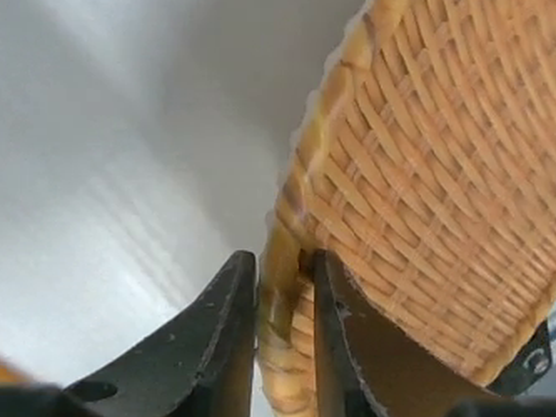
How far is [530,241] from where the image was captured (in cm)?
22.9

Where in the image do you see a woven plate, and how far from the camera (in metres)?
(485, 119), 0.186 metres

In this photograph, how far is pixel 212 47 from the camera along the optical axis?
14.8cm

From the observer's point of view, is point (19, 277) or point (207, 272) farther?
point (207, 272)

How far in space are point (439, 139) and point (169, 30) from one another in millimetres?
81

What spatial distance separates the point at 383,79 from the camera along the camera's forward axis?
152mm

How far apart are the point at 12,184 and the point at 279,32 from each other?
0.070 meters

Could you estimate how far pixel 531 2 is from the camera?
17.1cm

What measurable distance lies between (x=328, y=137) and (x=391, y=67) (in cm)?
3.3

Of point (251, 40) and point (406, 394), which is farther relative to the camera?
point (251, 40)

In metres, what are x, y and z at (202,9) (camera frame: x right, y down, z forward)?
(-0.016, -0.043, 0.141)

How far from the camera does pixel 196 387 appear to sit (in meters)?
0.076

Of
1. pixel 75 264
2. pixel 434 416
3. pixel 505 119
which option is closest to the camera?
pixel 434 416

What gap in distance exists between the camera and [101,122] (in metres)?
0.147

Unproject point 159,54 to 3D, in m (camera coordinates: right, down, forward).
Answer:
(-0.026, -0.034, 0.143)

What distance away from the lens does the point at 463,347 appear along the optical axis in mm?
239

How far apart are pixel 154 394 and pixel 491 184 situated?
155mm

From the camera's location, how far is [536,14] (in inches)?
6.88
